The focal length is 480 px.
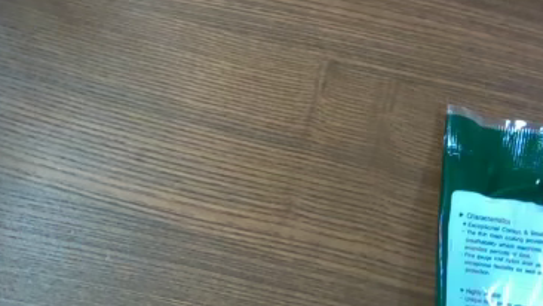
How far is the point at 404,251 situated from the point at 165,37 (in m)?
0.160

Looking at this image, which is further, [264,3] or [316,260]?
[264,3]

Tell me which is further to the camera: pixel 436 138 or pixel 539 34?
pixel 539 34

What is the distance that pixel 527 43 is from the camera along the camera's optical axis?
27.3 cm

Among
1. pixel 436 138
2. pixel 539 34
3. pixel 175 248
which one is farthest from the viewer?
pixel 539 34

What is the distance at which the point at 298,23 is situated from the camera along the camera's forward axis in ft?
0.847

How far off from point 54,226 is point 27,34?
9.8cm

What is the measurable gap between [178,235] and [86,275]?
4.7 cm

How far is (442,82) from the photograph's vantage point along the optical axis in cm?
26.2

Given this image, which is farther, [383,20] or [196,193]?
[383,20]

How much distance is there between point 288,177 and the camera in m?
0.240

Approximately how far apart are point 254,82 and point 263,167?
4.3cm

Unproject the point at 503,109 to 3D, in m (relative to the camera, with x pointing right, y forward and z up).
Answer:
(0.119, 0.263, 0.022)

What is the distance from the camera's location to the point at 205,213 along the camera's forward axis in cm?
23.0

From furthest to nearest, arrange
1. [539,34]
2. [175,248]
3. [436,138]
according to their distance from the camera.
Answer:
[539,34], [436,138], [175,248]

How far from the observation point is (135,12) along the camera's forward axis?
247mm

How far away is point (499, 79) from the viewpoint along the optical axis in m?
0.267

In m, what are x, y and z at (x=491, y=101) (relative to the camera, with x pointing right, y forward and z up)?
(0.113, 0.263, 0.026)

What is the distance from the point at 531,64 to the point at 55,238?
0.850ft

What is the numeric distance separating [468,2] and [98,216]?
0.728 ft

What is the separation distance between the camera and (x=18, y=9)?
239 millimetres

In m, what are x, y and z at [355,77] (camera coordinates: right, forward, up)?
(0.042, 0.256, 0.038)

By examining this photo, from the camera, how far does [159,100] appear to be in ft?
0.784
